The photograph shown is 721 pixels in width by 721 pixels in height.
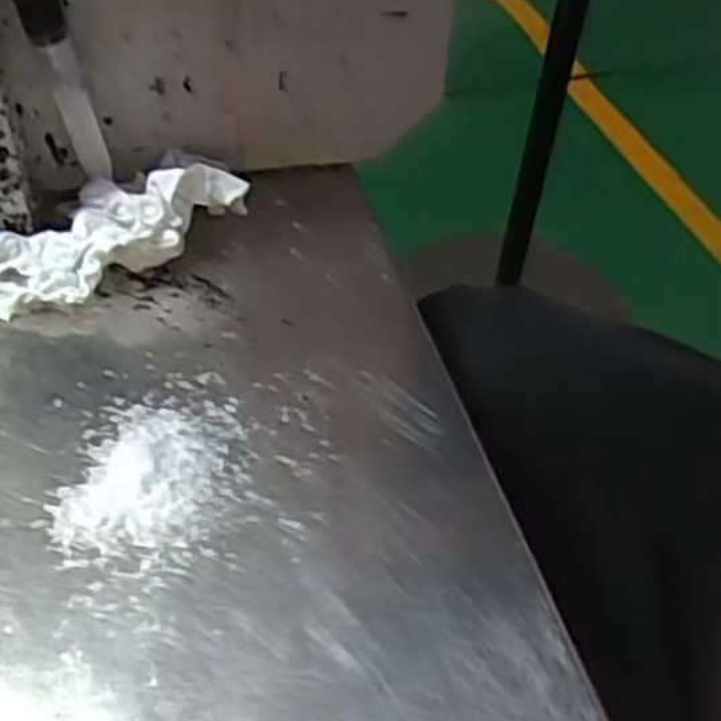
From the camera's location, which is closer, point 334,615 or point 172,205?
point 334,615

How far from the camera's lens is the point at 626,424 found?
1.402 feet

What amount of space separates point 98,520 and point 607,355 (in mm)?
241

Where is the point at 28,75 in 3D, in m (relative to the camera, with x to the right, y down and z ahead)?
(-0.134, -0.115, 0.383)

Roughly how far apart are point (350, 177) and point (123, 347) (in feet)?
0.475

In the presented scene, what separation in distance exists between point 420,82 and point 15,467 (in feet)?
0.826

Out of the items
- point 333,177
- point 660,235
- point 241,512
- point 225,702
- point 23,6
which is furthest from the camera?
point 660,235

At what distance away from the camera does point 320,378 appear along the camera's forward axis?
0.369 m

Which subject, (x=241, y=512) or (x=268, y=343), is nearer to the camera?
(x=241, y=512)

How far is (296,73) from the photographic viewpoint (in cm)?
41.7

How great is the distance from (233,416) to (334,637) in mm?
96

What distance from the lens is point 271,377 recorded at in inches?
14.44

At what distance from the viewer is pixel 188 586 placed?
302mm

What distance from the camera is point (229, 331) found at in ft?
1.256

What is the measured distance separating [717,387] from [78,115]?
302mm

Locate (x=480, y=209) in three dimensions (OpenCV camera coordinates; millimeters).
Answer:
(215, -270, 1707)

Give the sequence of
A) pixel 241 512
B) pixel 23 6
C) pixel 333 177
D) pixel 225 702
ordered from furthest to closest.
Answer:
pixel 333 177
pixel 23 6
pixel 241 512
pixel 225 702

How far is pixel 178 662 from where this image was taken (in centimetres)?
28.2

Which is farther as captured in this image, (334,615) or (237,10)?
(237,10)

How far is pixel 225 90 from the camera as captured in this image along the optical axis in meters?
0.419

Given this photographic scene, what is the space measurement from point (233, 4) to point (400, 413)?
17.9 cm

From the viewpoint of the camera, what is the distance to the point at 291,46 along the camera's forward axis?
40.6cm

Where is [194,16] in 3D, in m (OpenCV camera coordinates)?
(-0.068, -0.140, 0.389)
